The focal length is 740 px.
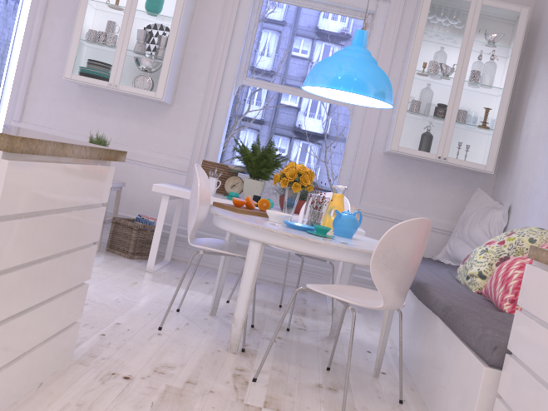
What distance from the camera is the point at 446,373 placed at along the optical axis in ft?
10.4

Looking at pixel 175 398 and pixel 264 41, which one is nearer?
pixel 175 398

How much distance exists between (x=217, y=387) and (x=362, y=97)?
224cm

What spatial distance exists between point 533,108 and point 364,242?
7.31 feet

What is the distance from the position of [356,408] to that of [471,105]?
3.19 meters

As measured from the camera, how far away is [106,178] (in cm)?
282

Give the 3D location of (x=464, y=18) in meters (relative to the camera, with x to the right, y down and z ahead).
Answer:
(1.47, -1.44, 5.61)

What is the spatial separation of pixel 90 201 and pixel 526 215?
3328 mm

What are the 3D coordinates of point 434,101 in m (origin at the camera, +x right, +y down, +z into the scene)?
(1.24, -0.80, 5.65)

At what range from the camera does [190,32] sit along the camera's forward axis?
20.0 feet

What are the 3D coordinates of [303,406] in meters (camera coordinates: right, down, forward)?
(0.12, 0.81, 3.00)

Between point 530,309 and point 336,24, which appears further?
point 336,24

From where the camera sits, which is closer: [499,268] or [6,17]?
[499,268]

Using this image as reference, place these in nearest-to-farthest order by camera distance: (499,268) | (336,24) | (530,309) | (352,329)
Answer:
(530,309) < (352,329) < (499,268) < (336,24)

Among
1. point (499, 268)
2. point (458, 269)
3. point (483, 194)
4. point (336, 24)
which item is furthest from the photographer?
point (336, 24)

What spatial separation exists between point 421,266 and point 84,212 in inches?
112

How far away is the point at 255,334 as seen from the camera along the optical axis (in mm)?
4063

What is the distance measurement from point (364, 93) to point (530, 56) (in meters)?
2.34

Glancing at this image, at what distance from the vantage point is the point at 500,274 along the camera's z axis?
3571 mm

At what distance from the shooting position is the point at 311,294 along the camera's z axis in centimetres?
590

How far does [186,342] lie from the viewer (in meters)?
3.58

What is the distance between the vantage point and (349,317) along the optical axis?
5250 mm

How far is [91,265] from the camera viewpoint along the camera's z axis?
2902 millimetres
